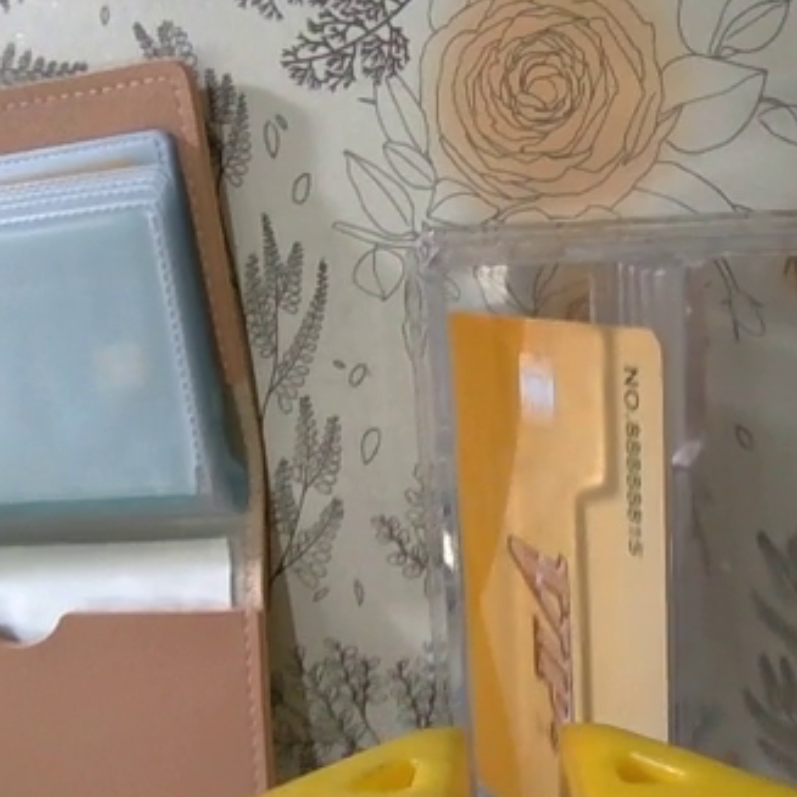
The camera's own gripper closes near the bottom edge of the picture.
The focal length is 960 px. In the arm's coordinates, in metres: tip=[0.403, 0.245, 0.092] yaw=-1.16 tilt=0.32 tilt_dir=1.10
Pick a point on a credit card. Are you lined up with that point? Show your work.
Credit card: pixel (559, 556)
Spot straight below the gripper: (573, 604)
Gap right in the picture ≈ -0.002 m
Gap up in the picture ≈ 0.005 m
Picture right, in the arm's axes = (cos(yaw), sin(yaw)) = (cos(-1.16), sin(-1.16)) = (0.399, -0.917)
Picture up, in the arm's axes = (-sin(yaw), cos(yaw)) = (0.917, 0.399)
Move = gap right × picture right + gap up × picture up = -0.002 × (0.399, -0.917) + 0.005 × (0.917, 0.399) = (0.004, 0.004) m
Target = tip + move = (0.403, 0.245) + (0.004, 0.004) = (0.407, 0.249) m
Distance to move = √(0.004² + 0.004²) = 0.006 m
Lined up (within 0.02 m)? 0.006 < 0.02, so yes
